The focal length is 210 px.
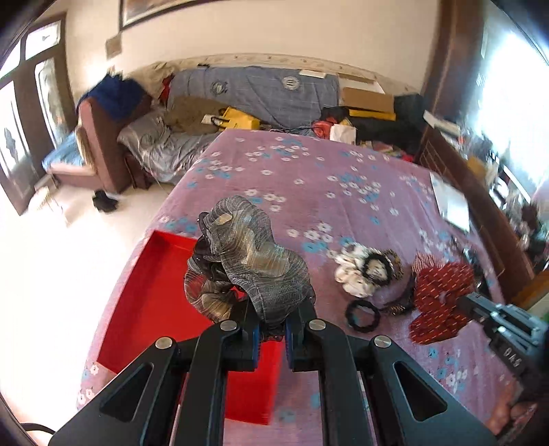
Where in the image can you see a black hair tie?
(362,314)

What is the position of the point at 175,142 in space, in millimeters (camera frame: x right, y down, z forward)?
(-691, -616, 1291)

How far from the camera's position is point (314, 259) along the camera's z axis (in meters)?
0.352

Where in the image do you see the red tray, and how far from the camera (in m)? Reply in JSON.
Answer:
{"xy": [151, 298], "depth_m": 0.270}

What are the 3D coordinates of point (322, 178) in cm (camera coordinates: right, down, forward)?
(12.2, -12.8, 50.8)

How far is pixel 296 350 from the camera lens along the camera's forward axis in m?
0.070

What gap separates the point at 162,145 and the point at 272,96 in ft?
2.887

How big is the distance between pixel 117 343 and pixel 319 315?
306mm

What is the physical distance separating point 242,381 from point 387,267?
27.6cm

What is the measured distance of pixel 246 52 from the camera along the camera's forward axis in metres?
1.329

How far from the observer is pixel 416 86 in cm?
119.1

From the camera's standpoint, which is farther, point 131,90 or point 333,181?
point 131,90

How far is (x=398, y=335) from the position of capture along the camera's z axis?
264 mm

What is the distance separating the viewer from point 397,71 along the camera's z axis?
1159mm

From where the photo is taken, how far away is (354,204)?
0.454 meters

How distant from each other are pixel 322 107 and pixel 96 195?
76.31 inches

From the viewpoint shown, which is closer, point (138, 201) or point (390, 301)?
point (390, 301)

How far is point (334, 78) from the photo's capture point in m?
1.256

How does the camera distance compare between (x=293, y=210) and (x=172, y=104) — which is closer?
(x=293, y=210)
